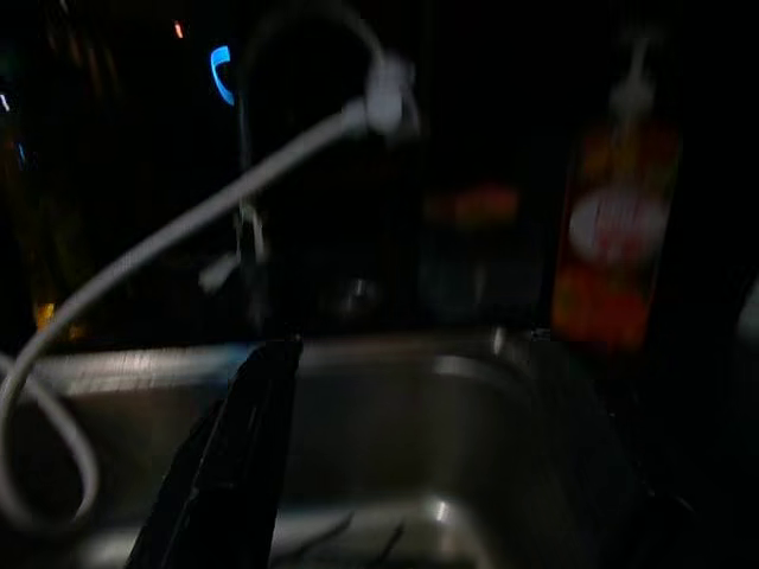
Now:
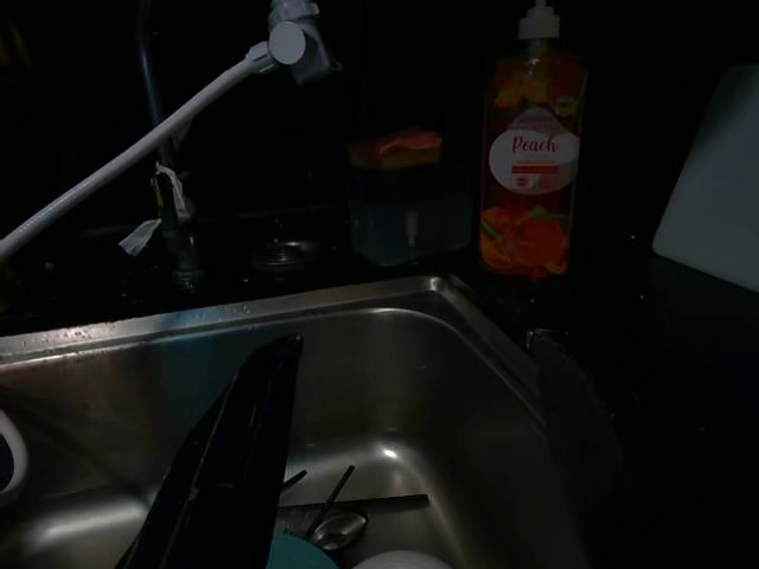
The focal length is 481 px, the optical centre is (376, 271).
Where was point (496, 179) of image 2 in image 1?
[575, 245]
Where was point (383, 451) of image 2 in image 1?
[434, 509]
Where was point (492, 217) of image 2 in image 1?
[568, 282]
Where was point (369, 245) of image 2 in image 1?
[436, 298]
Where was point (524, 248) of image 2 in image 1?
[600, 317]
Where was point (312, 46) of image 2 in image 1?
[405, 116]
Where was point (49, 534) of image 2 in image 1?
[105, 553]
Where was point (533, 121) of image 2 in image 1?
[618, 191]
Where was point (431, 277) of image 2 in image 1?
[496, 335]
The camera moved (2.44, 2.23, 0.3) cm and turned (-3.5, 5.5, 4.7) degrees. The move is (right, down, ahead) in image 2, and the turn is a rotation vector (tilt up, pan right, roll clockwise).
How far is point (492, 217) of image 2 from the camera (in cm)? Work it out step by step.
Match in image 1: (568, 282)
Lens distortion: small
With the camera's turn undone = (568, 282) rotated by (3.5, -5.5, -4.7) degrees = (516, 239)
Parallax in x = 516 − 492 = 24 px
Pixels from centre = 516 − 376 = 140 px
Depth = (focal length × move right − pixels from centre × move ahead) ÷ parallax = (481 × 2.44 − 140 × 0.3) ÷ 24 = (1173.64 − 42) ÷ 24 = 1131.64 ÷ 24 = 47.2 cm
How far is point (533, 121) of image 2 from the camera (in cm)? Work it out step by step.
Match in image 1: (618, 191)
Lens distortion: small
With the camera's turn undone = (618, 191) rotated by (3.5, -5.5, -4.7) degrees = (557, 147)
Parallax in y = 147 − 121 = 26 px
Pixels from centre = 147 − 271 = -124 px
Depth = (focal length × move down − pixels from centre × move ahead) ÷ parallax = (481 × 2.23 − (-124) × 0.3) ÷ 26 = (1072.63 − (-37.2)) ÷ 26 = 1109.83 ÷ 26 = 42.7 cm
